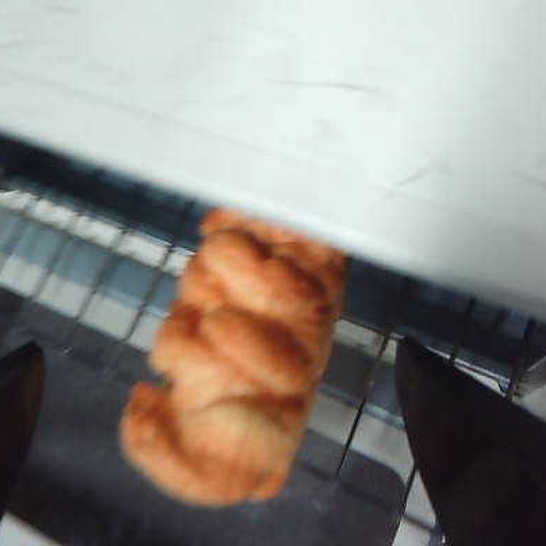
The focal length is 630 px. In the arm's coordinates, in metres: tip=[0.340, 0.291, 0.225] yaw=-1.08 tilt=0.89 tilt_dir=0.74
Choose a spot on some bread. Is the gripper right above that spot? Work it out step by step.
Bread: pixel (243, 344)
Going straight down, the gripper lands at: (288, 420)
Gap right in the image ≈ -0.011 m
Gap up in the image ≈ 0.020 m
Image right, in the arm's axes = (cos(yaw), sin(yaw)) = (cos(-1.08), sin(-1.08)) = (0.471, -0.882)
Image up, in the arm's axes = (-sin(yaw), cos(yaw)) = (0.882, 0.471)
Move = gap right * image right + gap up * image up = -0.011 * (0.471, -0.882) + 0.020 * (0.882, 0.471) = (0.012, 0.019) m
New position = tip + move = (0.340, 0.291) + (0.012, 0.019) = (0.352, 0.310) m
Length of the move = sqrt(0.012^2 + 0.019^2) = 0.022 m
Lined up (within 0.02 m)? 0.022 >= 0.02, so no
